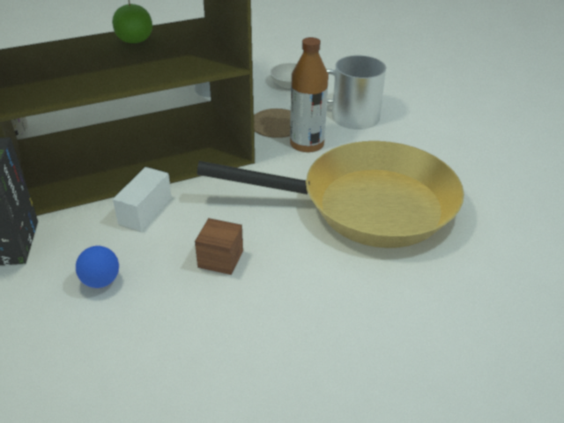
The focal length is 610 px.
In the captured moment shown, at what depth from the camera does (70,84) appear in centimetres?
89.7

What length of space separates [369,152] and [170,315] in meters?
0.44

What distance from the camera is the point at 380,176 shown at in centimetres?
101.4

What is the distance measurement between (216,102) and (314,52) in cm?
26.8

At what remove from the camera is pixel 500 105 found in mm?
1206

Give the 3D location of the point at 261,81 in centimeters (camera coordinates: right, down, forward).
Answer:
(-4.3, -27.3, 127.5)

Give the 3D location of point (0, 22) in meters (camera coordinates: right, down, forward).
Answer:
(-0.694, -0.466, 1.498)

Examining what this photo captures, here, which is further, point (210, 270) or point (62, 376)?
point (210, 270)

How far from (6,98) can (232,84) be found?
1.170 feet

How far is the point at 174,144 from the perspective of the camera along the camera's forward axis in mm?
1080

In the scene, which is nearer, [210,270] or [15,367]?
[15,367]

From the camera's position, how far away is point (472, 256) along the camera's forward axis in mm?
876

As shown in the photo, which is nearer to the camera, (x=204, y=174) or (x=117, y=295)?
(x=117, y=295)

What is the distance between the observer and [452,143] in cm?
110.1

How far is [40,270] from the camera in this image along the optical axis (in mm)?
846

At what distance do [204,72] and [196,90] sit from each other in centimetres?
30.6

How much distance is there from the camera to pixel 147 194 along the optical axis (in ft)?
2.96
